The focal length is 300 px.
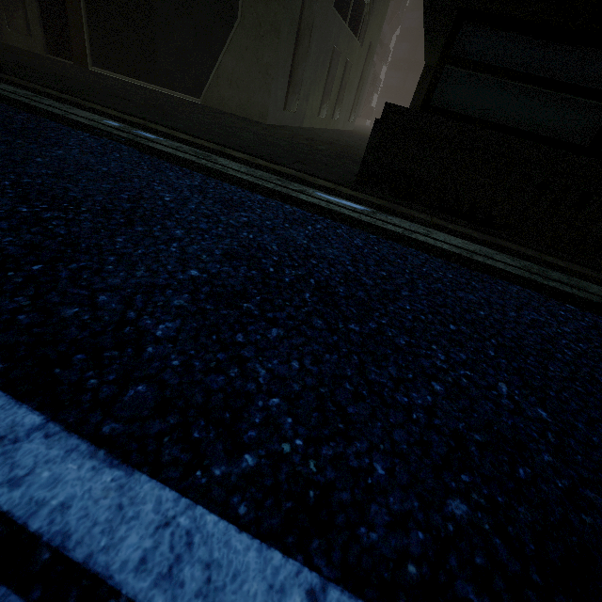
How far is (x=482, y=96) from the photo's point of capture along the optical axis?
3.61 meters

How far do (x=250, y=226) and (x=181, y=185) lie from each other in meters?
0.87

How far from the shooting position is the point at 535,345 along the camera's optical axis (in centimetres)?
173

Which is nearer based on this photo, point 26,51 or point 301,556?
point 301,556

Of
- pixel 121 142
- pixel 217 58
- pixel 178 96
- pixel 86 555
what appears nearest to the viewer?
pixel 86 555

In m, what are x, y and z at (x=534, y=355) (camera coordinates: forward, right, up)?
(1.64, 1.28, -0.30)

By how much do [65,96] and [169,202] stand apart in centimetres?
440

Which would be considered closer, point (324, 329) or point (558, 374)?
point (324, 329)

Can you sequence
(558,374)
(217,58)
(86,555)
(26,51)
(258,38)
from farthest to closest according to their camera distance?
(26,51)
(217,58)
(258,38)
(558,374)
(86,555)

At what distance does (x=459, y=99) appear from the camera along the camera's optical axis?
3.69 meters

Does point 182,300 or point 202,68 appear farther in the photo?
point 202,68

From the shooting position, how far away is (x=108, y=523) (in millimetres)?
646

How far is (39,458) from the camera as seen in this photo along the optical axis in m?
0.71

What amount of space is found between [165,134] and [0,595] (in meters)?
4.89

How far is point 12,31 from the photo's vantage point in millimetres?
9867

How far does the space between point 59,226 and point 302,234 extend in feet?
4.82

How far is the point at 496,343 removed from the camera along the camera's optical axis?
1.64 metres

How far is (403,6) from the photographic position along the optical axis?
33.9 meters

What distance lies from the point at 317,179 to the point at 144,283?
3215mm

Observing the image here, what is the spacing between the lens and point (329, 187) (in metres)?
3.80

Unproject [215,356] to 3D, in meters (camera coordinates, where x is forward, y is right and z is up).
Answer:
(1.10, -0.31, -0.20)

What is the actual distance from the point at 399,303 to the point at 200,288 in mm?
1105

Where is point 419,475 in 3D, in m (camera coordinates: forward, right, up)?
(0.91, 0.36, -0.53)
